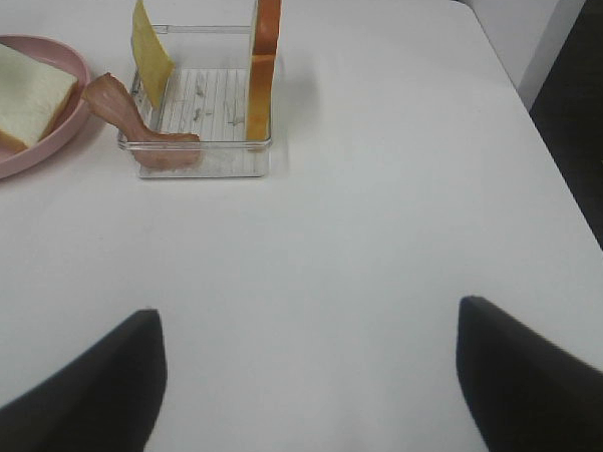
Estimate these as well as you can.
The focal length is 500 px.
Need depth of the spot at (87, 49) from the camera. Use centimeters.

58.2 cm.

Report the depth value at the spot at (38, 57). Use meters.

0.548 m.

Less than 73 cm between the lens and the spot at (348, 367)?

Yes.

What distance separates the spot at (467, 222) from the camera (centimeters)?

44.2 cm.

